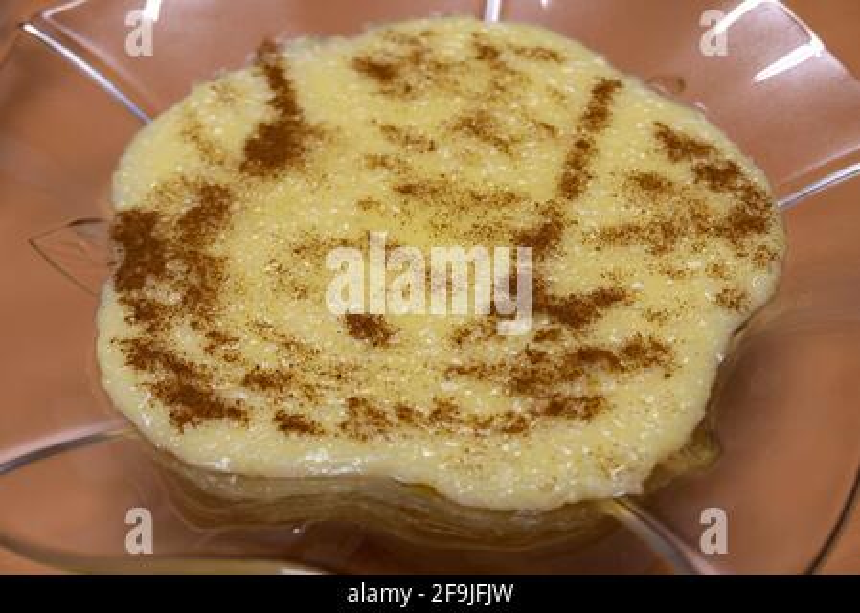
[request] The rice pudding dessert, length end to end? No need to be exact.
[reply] 14 cm
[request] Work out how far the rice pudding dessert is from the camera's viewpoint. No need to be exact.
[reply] 38 cm
